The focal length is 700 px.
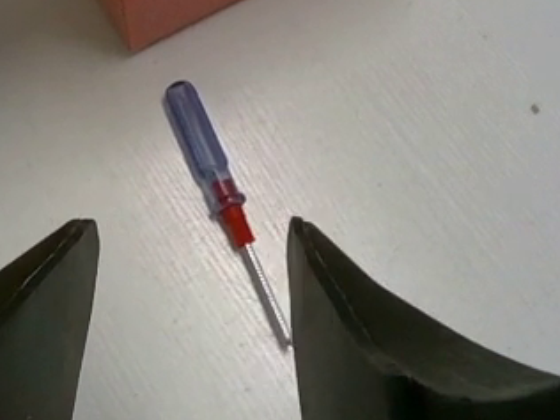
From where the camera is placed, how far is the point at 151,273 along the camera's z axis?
15.26 inches

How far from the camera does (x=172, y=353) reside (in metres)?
0.379

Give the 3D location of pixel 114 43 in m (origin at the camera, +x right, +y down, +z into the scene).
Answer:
(-0.103, -0.103, 0.418)

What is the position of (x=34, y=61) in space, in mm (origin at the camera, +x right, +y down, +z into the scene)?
(-150, -91, 408)

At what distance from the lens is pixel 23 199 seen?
38.7cm

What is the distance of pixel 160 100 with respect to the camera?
413 millimetres

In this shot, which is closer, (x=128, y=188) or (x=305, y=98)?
(x=128, y=188)

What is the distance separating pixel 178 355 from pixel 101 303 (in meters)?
0.050

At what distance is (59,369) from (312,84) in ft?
1.098

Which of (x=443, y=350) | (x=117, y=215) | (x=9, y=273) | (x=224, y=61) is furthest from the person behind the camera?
(x=224, y=61)

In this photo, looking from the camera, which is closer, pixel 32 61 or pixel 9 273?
pixel 9 273

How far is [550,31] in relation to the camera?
1.509 ft

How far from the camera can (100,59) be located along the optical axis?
0.414m

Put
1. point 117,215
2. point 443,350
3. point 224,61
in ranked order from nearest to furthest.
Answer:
point 443,350
point 117,215
point 224,61

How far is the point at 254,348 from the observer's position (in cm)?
38.6

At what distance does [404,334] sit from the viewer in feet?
0.297

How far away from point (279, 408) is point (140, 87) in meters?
0.201

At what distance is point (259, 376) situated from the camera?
1.255 feet

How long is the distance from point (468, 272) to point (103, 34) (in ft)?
0.856

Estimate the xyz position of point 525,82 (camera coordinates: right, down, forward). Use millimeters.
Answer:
(154, -81, 448)

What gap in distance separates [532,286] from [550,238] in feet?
0.104

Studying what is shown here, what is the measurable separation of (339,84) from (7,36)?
8.16 inches

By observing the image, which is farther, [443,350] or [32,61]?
[32,61]
